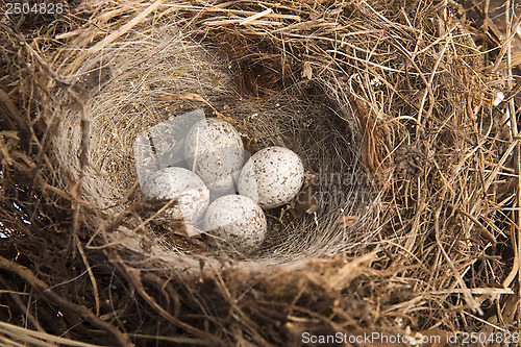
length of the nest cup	8.3 cm.
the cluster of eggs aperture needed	3.7 cm.
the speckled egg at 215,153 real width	1.4 cm.
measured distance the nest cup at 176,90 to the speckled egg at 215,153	2.2 cm.
